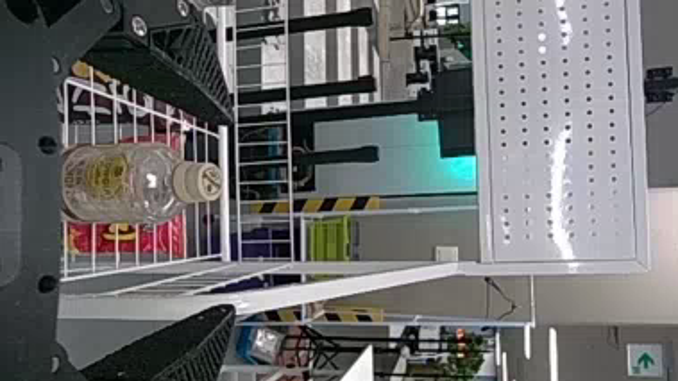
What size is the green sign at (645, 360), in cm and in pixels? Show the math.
Real span ~ 22.4 cm
Edge pixels: (645, 344), (645, 376)
Span in the image = 376 - 344 = 32 px
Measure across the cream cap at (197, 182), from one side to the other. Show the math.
Real span ~ 2.8 cm
Edge pixels: (197, 163), (197, 201)
Span in the image = 201 - 163 = 38 px
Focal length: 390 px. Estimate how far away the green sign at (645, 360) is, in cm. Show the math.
Depth = focal length * real span / span in the image = 390 * 22.4 / 32 = 273.0 cm
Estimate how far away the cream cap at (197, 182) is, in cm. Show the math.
Depth = focal length * real span / span in the image = 390 * 2.8 / 38 = 28.7 cm
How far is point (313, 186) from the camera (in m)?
2.27
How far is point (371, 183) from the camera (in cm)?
220.5
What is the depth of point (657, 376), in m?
2.68
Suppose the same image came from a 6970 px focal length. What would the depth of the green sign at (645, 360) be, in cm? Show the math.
Depth = focal length * real span / span in the image = 6970 * 22.4 / 32 = 4879.0 cm
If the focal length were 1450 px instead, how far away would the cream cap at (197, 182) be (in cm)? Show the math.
Depth = focal length * real span / span in the image = 1450 * 2.8 / 38 = 106.8 cm
